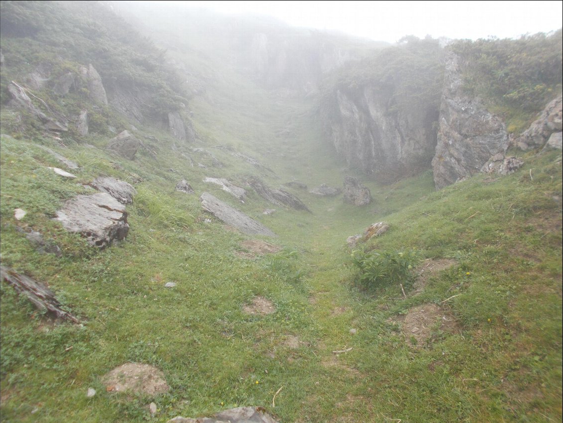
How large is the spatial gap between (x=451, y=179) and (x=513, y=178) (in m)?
13.1

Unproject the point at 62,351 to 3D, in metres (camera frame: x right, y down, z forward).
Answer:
(-4.49, 2.88, 5.88)

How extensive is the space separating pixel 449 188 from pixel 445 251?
28.9ft

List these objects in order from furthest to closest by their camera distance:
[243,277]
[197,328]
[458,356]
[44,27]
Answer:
[44,27] > [243,277] > [197,328] > [458,356]

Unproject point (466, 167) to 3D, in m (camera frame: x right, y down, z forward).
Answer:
(12.41, -2.98, 19.31)

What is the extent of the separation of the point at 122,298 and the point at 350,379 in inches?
254

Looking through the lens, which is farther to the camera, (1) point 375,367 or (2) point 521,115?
(2) point 521,115

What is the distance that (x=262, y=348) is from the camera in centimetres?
794

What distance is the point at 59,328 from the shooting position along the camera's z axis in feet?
20.1

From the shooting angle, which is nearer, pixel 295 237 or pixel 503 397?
pixel 503 397

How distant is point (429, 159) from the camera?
26.7 m

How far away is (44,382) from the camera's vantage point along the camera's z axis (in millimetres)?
5264

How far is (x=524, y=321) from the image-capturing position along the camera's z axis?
6.28 meters

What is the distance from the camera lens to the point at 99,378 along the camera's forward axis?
583cm

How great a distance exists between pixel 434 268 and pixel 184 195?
1422cm

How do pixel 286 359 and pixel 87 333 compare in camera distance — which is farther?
pixel 286 359

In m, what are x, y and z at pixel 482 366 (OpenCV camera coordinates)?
(4.40, 3.40, 6.29)

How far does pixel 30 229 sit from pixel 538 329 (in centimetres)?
1162

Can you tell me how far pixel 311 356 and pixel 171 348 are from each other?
12.3ft

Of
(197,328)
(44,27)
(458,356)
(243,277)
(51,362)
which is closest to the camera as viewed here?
(51,362)

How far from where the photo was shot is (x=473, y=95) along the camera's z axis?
1717 cm

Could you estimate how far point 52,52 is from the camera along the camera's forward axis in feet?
53.9

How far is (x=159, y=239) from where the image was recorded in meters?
11.7
